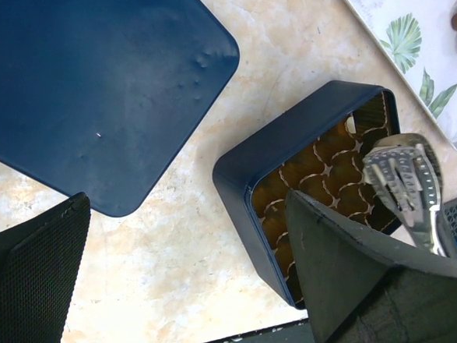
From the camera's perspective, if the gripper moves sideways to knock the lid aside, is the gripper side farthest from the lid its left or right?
right
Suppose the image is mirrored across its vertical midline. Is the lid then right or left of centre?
right
